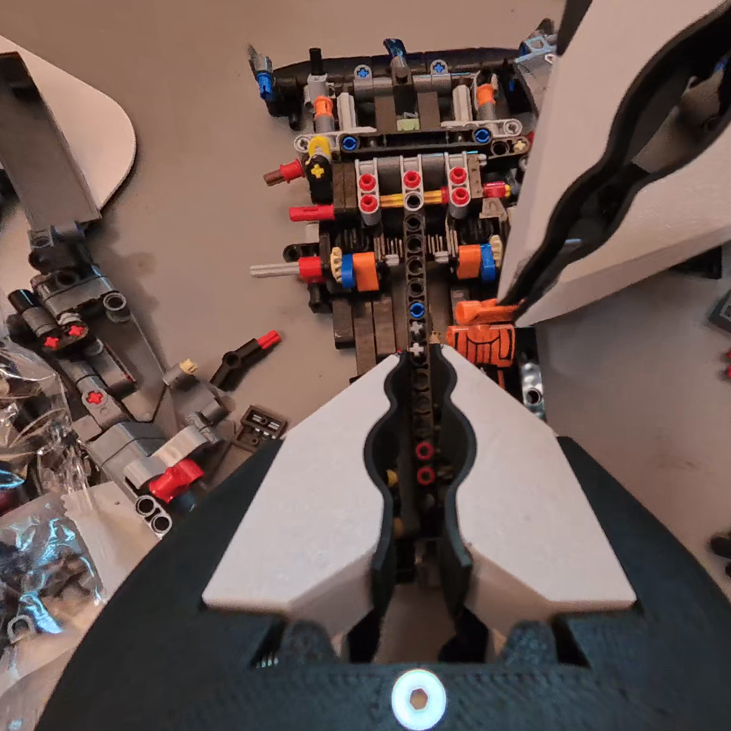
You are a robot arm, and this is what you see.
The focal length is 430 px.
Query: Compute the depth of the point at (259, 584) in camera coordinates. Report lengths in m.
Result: 0.066 m
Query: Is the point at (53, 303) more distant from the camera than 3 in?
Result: yep
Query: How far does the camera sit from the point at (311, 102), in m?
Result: 0.184 m
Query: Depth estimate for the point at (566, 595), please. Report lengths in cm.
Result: 5.7 cm
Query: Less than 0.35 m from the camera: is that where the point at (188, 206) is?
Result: yep
